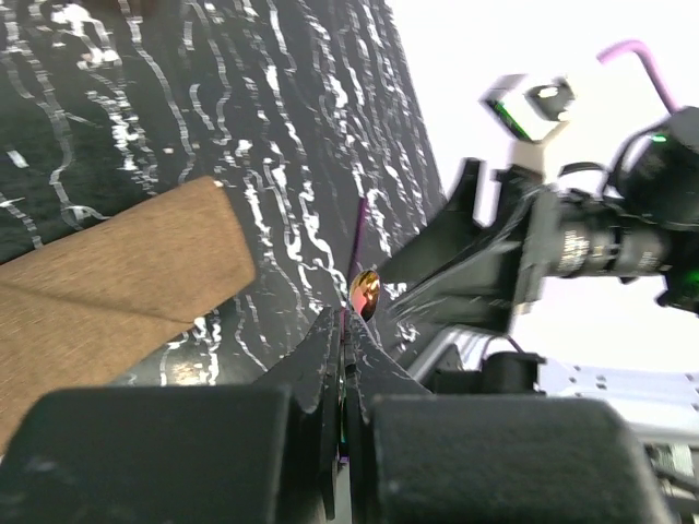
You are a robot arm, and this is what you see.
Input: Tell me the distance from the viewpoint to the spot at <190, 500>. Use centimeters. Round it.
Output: 3 centimeters, roughly.
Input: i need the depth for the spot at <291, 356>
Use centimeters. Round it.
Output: Close to 10 centimeters.
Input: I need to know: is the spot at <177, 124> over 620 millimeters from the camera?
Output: No
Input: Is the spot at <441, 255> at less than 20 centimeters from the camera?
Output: No
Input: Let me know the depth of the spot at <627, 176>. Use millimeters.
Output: Looks like 275 millimeters.
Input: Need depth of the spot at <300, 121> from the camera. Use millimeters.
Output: Somewhere near 474 millimeters.
